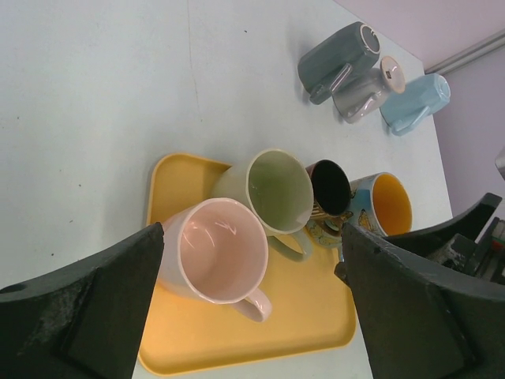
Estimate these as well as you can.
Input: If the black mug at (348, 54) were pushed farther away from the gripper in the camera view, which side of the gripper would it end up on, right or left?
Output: right
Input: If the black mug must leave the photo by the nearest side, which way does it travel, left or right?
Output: right
